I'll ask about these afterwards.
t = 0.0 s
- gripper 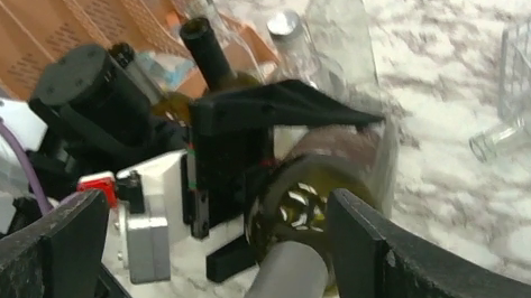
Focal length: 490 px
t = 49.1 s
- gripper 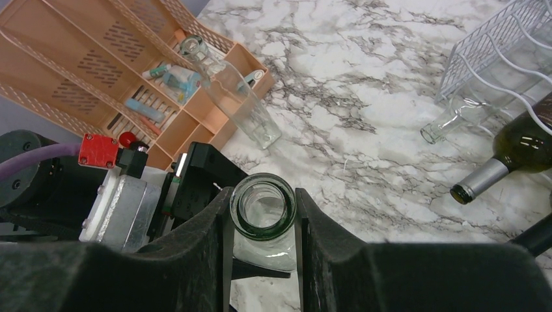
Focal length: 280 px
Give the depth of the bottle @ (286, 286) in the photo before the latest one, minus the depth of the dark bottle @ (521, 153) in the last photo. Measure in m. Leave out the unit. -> -0.16
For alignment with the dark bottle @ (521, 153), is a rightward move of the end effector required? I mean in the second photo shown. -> yes
